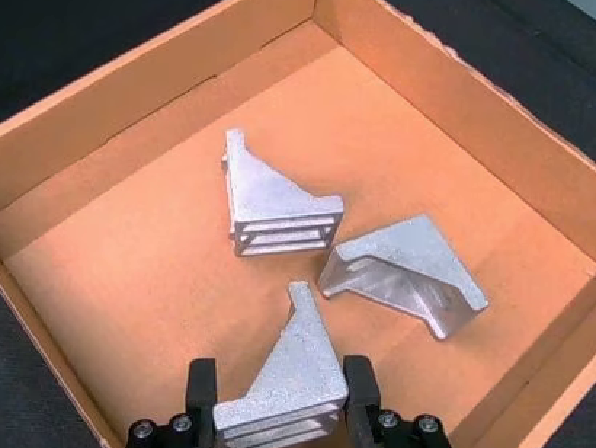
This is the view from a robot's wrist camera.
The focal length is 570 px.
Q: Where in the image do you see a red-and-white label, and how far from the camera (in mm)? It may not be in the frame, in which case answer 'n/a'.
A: n/a
